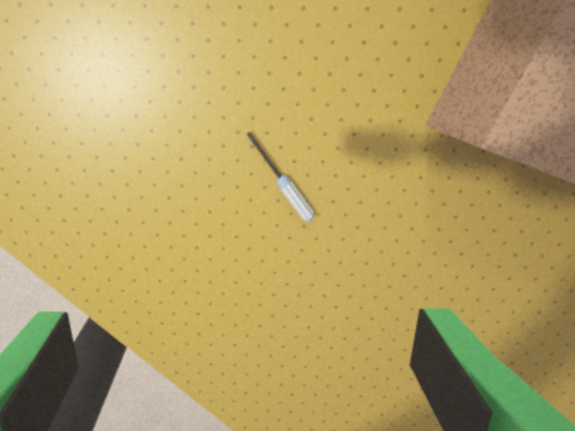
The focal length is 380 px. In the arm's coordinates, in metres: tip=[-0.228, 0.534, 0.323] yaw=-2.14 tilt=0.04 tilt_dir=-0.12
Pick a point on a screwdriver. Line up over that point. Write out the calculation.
Screwdriver: pixel (287, 186)
Going straight down, the gripper lands at: (246, 136)
Error right in the image ~ 0.041 m
Error up in the image ~ -0.049 m
Image right, in the arm's axes = (cos(yaw), sin(yaw)) = (cos(-2.14), sin(-2.14)) = (-0.539, -0.842)
Image up, in the arm's axes = (-sin(yaw), cos(yaw)) = (0.842, -0.539)
Move = error right * image right + error up * image up = 0.041 * (-0.539, -0.842) + (-0.049) * (0.842, -0.539) = (-0.063, -0.008) m
Target = tip + move = (-0.228, 0.534) + (-0.063, -0.008) = (-0.291, 0.526) m
Length of the move = sqrt((-0.063)**2 + (-0.008)**2) = 0.064 m
Lined up to begin with (within 0.02 m)? 0.064 >= 0.02, so no
